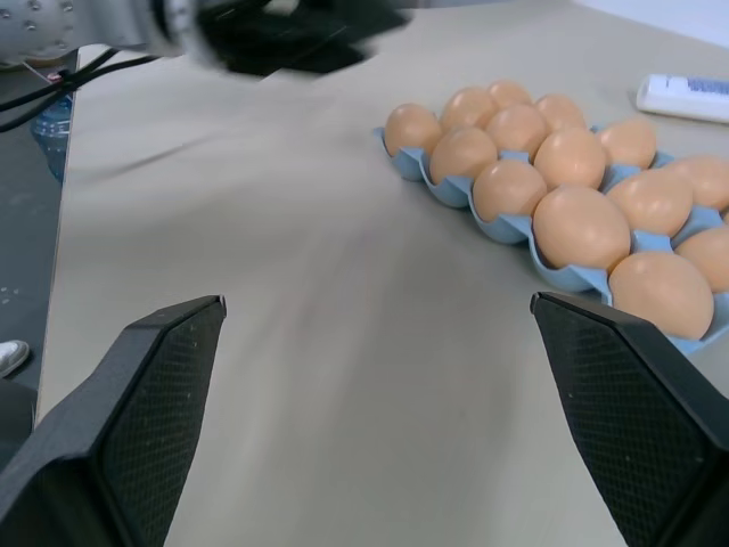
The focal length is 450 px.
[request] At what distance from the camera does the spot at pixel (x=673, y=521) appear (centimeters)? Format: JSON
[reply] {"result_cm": 6.0}
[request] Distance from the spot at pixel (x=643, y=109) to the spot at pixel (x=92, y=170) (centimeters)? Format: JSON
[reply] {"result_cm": 51.2}
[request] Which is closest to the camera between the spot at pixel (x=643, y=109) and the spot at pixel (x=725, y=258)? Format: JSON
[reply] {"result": "spot at pixel (x=725, y=258)"}
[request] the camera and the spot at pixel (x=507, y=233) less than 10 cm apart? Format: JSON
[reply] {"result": false}
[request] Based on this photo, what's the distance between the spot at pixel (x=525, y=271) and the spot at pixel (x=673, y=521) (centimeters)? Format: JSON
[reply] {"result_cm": 21.1}
